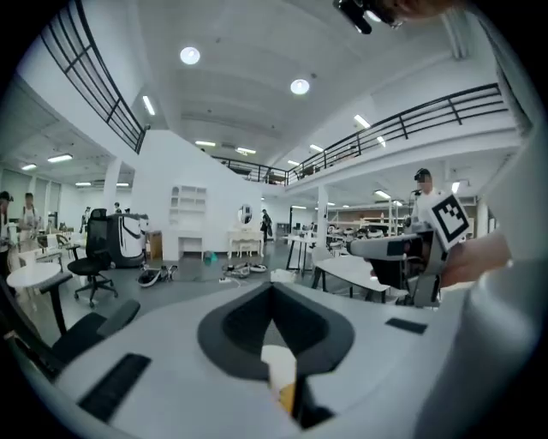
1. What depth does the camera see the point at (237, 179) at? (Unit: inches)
149.8 in.
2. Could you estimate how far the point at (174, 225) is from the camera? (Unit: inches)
Depth: 113.6 in.
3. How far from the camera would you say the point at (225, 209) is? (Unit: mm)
Somewhere near 3599 mm.
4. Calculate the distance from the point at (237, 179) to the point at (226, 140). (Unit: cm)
Roughly 470.7 cm in a straight line.
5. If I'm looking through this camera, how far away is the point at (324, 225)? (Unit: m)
Around 3.886 m.
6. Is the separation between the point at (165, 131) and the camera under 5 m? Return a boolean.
true
